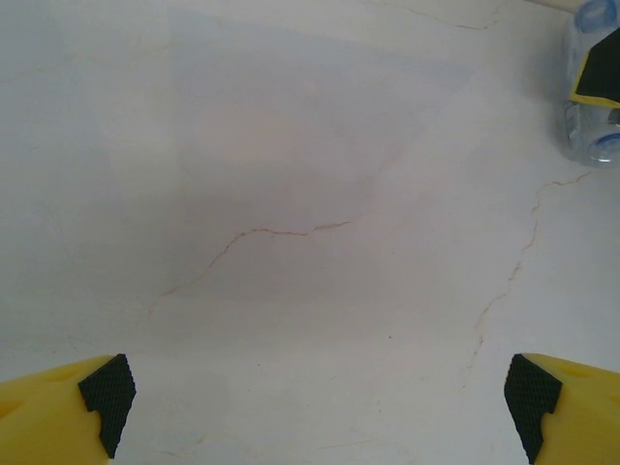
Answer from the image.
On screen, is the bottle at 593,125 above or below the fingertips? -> Above
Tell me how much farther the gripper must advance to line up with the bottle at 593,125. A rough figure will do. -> About 24 centimetres
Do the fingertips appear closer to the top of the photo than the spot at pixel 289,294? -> No
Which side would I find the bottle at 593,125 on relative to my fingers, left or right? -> Right
